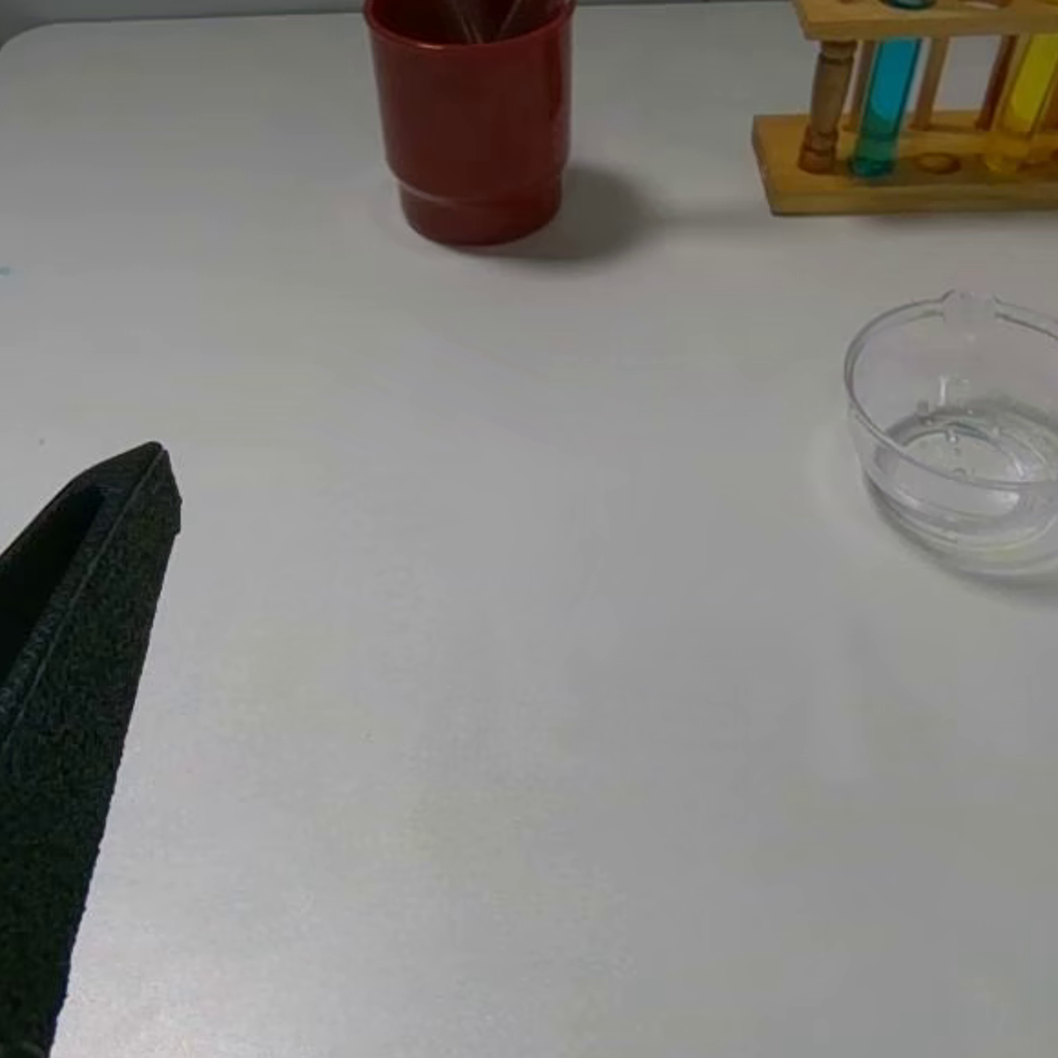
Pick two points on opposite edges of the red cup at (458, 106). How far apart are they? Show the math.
Real size ≈ 7.2 cm
Endpoints: (380, 105), (567, 109)
Size in pixels = sqrt((567 - 380)^2 + (109 - 105)^2) = 187 px
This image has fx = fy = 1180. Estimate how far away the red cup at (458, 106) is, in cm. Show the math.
Depth = focal length * real size / size in pixels = 1180 * 7.2 / 187 = 45.4 cm
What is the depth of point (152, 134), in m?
0.55
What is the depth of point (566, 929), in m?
0.29
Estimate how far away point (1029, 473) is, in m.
0.39
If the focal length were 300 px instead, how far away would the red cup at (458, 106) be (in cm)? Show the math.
Depth = focal length * real size / size in pixels = 300 * 7.2 / 187 = 11.6 cm
